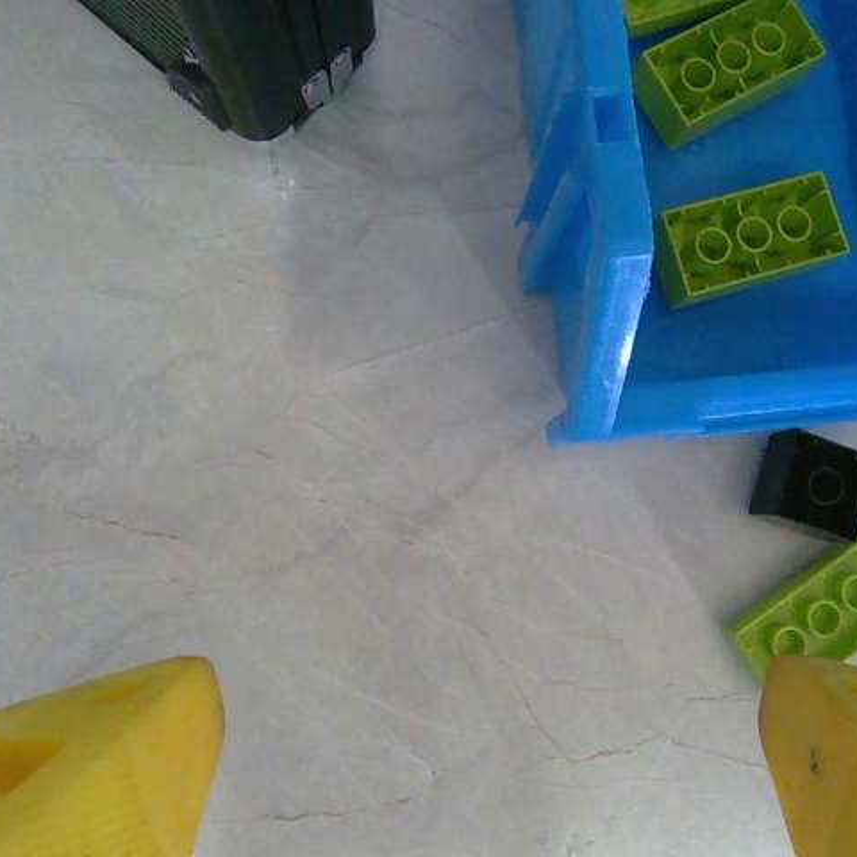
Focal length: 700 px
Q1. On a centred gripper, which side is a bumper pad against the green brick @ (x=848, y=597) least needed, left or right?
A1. left

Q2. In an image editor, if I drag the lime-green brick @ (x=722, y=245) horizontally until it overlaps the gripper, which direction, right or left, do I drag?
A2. left

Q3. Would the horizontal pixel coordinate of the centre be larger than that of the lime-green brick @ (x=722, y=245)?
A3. no

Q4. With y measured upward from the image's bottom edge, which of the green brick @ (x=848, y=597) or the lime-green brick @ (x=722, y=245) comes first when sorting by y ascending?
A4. the green brick

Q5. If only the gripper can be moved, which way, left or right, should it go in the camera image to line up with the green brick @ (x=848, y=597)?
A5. right

